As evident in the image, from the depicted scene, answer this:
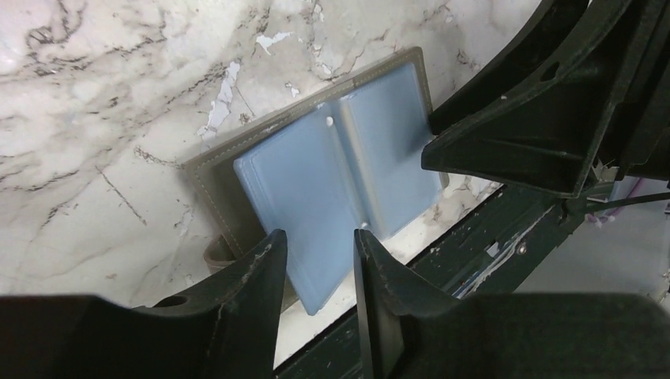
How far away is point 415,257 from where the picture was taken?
0.268 metres

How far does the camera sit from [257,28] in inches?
6.38

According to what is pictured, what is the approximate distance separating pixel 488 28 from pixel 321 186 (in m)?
0.182

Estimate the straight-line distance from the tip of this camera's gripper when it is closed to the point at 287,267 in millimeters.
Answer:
33

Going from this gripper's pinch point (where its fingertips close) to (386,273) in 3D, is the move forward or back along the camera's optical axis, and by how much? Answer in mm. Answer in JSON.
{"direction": "back", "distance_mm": 56}

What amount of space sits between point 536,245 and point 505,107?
260 millimetres

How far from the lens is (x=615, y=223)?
18.94 inches

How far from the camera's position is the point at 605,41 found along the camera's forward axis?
0.136 m

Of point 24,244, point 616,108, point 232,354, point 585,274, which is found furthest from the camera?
point 585,274

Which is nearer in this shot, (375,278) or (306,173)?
(375,278)

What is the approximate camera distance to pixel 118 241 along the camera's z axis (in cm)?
15.0

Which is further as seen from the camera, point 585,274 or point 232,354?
point 585,274

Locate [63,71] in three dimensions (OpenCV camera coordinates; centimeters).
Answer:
(-10.3, -4.6, 12.7)

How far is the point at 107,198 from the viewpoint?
14.4cm

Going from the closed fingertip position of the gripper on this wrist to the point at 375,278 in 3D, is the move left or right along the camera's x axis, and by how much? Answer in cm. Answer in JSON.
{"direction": "right", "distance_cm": 1.7}

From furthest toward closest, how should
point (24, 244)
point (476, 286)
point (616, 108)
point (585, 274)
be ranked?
point (585, 274) > point (476, 286) > point (616, 108) > point (24, 244)

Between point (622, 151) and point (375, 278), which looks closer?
point (375, 278)

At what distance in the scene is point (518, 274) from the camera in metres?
0.358

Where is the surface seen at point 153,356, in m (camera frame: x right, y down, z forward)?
(-0.025, 0.022, 0.046)

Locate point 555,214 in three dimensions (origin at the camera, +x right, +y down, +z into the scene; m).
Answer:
(0.237, 0.023, 0.372)

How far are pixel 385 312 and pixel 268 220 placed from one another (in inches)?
4.01

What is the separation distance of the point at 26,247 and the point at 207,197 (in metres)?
0.070

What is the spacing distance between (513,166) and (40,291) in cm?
22.9

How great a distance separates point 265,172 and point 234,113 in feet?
0.113

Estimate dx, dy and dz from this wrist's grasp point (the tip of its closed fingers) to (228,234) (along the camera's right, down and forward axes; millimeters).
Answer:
(-49, 2, 26)

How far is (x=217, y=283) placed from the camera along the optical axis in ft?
0.281

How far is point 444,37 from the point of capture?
23.0 centimetres
